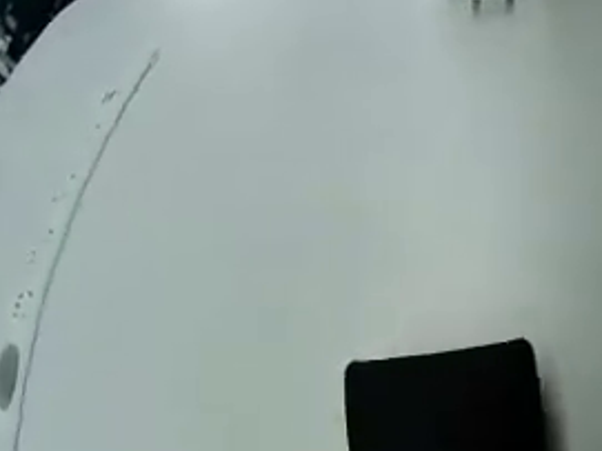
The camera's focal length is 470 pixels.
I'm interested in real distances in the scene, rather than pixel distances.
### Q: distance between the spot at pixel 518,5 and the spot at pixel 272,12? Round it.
Approximately 16 cm

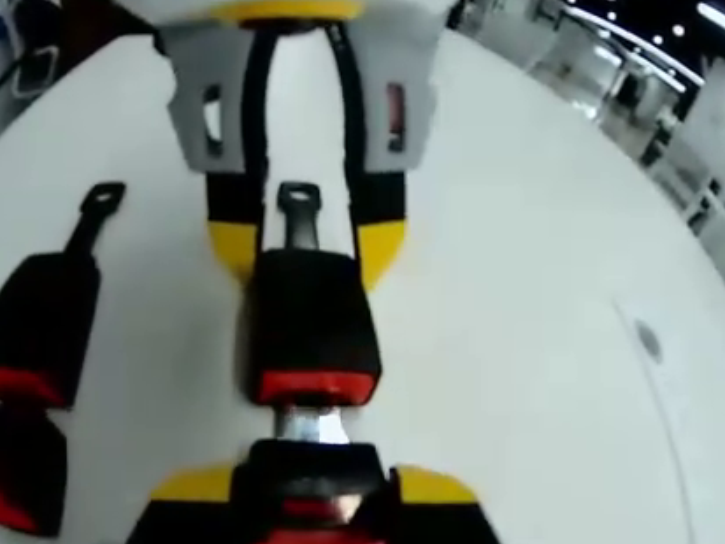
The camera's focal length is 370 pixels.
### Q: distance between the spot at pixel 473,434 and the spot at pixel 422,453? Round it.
Approximately 3 cm

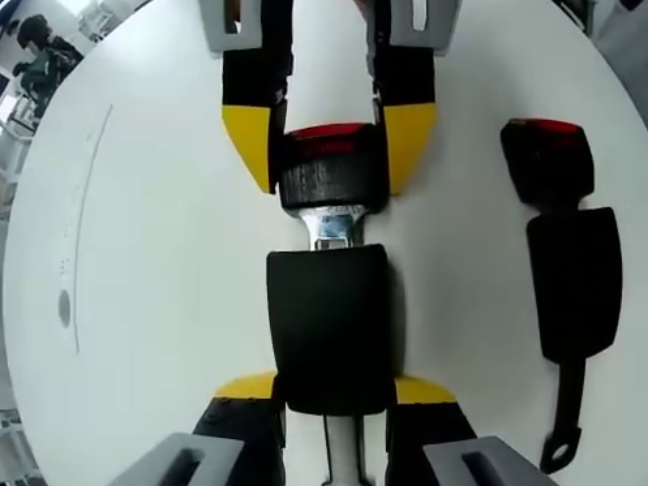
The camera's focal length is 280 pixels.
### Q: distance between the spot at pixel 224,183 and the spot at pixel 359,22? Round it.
Approximately 17 cm

